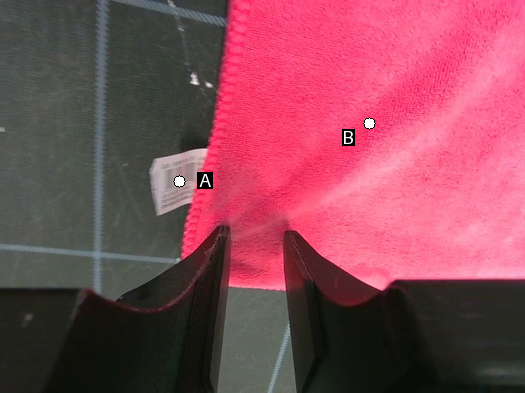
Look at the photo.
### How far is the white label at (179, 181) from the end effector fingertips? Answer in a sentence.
Right now, the white label at (179, 181) is 4.3 centimetres from the gripper tips.

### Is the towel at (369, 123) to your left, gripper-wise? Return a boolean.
False

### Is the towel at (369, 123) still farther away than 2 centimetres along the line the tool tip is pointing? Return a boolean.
True

